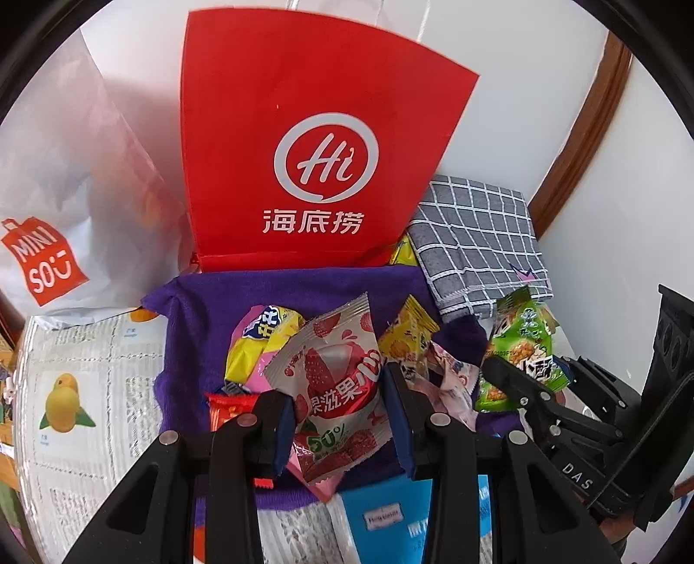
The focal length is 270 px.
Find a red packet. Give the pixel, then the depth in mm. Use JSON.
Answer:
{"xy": [226, 408], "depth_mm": 165}

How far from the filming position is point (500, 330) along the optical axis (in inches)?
5.89

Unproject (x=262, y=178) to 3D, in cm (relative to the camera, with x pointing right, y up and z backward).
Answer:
(-6.3, 9.6, -18.7)

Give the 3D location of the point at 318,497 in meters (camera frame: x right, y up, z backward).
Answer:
(-0.016, -0.133, -0.145)

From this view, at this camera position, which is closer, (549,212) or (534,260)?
(534,260)

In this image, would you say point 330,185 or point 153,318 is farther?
point 153,318

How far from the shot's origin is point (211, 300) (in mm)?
242

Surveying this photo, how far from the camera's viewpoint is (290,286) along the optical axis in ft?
0.893

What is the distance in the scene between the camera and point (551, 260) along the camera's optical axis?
0.521 meters

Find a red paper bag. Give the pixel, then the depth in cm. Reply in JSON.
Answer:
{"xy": [321, 156], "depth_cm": 18.4}

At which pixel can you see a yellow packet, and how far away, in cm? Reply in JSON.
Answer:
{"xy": [406, 334], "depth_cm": 21.7}

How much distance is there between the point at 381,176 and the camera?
8.46 inches

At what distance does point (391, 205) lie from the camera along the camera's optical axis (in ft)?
0.815

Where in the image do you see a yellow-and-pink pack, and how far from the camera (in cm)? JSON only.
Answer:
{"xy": [260, 339], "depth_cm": 19.0}

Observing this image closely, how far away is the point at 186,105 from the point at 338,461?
0.728ft

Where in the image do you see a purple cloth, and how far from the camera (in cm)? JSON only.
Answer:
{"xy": [195, 330], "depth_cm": 22.3}

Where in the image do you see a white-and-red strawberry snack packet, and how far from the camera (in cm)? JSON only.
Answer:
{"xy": [334, 382], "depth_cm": 11.0}

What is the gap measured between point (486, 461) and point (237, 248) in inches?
9.92

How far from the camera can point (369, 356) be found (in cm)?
11.7

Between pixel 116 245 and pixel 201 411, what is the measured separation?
15.5cm

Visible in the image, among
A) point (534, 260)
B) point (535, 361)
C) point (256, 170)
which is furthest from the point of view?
point (534, 260)

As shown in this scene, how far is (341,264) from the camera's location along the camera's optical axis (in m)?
0.301

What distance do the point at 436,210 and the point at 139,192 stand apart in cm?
36.9
